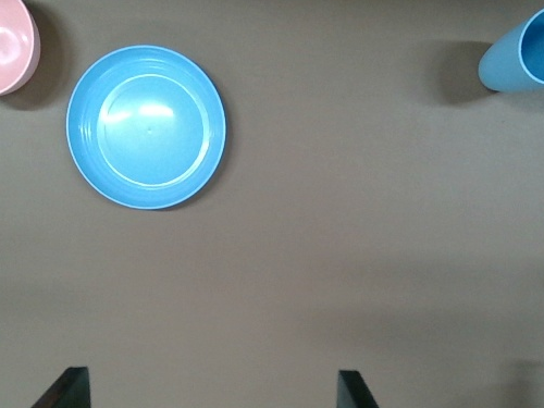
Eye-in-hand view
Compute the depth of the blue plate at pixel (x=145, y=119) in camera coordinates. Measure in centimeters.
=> 53.1 cm
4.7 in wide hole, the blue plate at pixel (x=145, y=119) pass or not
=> nope
